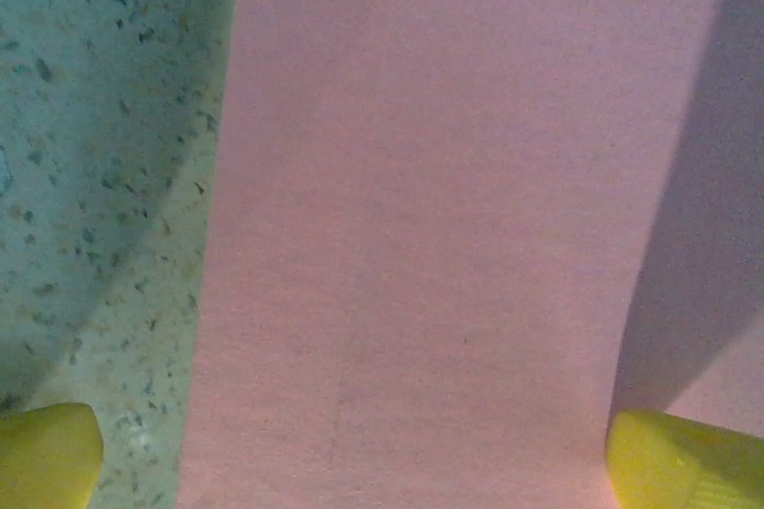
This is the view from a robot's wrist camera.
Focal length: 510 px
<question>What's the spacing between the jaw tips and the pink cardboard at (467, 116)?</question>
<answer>6.0 cm.</answer>
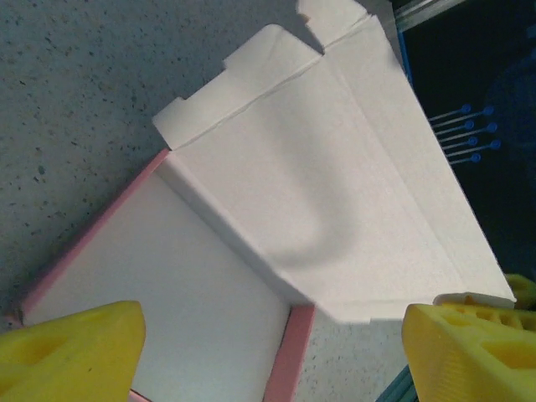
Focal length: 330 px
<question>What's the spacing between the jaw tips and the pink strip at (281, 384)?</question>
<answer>22.6 cm.</answer>
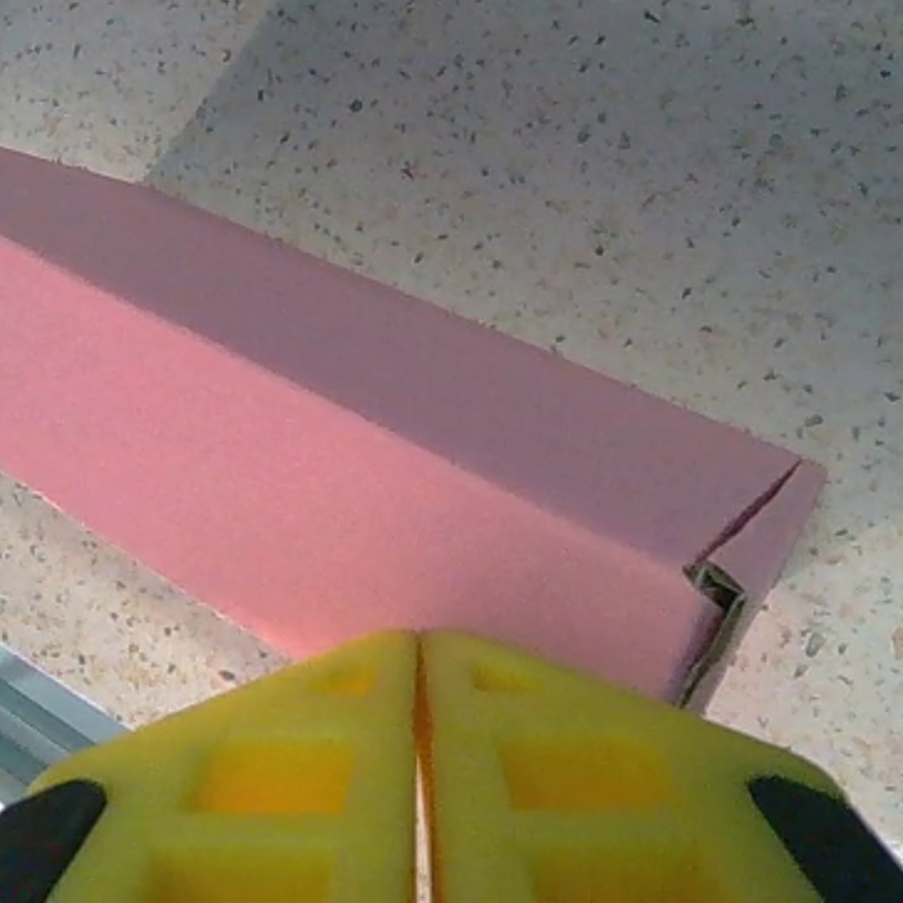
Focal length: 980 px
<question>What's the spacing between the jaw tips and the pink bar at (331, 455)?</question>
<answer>2.4 cm.</answer>
